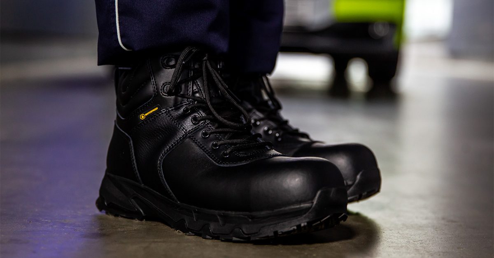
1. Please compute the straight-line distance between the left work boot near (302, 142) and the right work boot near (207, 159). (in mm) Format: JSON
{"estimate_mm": 182}
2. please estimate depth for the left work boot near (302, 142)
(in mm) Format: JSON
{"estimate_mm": 983}
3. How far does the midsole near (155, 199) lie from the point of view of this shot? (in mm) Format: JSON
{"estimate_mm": 872}
